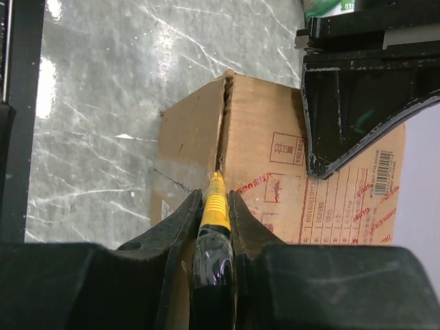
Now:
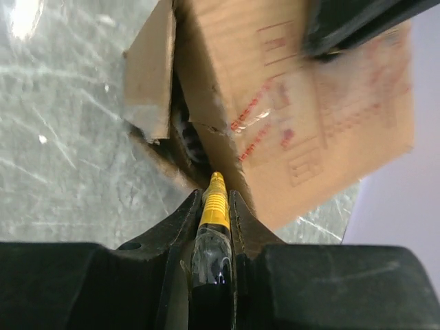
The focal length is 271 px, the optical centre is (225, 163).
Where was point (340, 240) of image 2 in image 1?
hidden
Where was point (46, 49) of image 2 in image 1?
[78, 174]
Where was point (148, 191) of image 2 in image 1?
hidden
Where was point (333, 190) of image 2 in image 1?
hidden
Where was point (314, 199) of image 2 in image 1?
hidden
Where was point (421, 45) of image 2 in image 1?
hidden
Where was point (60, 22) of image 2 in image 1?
[86, 148]
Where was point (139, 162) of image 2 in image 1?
hidden
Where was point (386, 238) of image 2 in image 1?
hidden
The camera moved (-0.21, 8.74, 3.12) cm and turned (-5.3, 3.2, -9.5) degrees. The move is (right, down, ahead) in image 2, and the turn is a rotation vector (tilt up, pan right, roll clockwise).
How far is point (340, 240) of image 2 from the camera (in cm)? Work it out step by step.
Same point in image 1: hidden, so can't triangulate
Estimated depth: about 64.5 cm
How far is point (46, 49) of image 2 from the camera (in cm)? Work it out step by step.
Same point in image 1: (78, 174)
Lens distortion: small
With the camera's turn undone = (78, 174) rotated by (5.3, -3.2, 9.5) degrees = (59, 122)
Shift in y = 122 - 49 = 73 px
Pixels from centre = 122 - 163 = -41 px
Depth = (focal length * move down - pixels from centre * move ahead) / shift = (271 * 8.74 - (-41) * 3.12) / 73 = (2368.54 - (-127.92)) / 73 = 2496.46 / 73 = 34.2 cm
